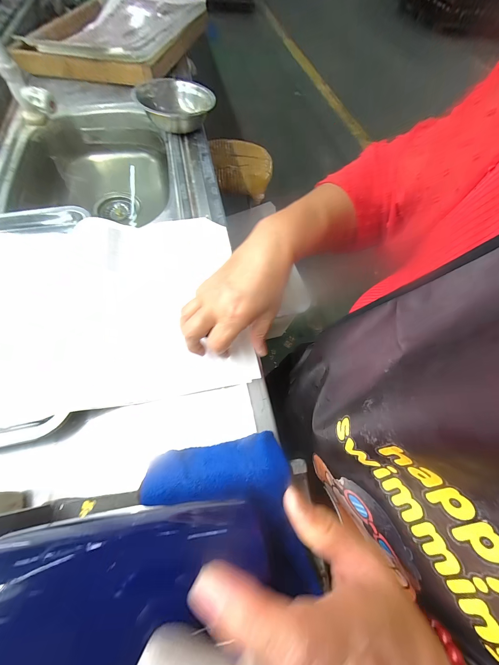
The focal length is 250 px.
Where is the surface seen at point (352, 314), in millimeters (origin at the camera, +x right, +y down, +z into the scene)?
(96, -17, 236)

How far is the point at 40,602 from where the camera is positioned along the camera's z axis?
13.2 centimetres

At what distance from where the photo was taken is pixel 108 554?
0.497ft

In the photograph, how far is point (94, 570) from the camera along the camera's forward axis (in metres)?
0.144

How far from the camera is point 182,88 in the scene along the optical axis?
0.588 meters

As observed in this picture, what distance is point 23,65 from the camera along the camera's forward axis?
2.328 ft

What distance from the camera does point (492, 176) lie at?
0.163m

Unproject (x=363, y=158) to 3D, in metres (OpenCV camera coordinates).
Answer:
(0.135, -0.206, 0.299)

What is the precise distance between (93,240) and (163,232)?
10.5 centimetres

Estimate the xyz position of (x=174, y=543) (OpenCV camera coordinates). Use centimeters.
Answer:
(-4.8, 13.5, 16.3)

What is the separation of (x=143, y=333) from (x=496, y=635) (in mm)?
429

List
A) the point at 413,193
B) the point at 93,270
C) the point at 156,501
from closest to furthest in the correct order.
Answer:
1. the point at 156,501
2. the point at 413,193
3. the point at 93,270

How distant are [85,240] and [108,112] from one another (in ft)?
1.574

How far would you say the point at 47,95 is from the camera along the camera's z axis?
527 millimetres

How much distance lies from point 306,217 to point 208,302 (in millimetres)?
136

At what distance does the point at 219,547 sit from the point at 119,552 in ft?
0.201

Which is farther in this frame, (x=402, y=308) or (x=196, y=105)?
(x=196, y=105)

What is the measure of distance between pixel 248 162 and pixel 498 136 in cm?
96.7

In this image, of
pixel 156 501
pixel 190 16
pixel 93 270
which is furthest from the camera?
pixel 190 16

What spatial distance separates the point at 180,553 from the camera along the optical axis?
0.159m

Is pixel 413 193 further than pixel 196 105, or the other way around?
pixel 196 105

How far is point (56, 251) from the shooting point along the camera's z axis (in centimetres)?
40.2

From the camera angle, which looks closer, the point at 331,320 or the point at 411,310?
the point at 411,310
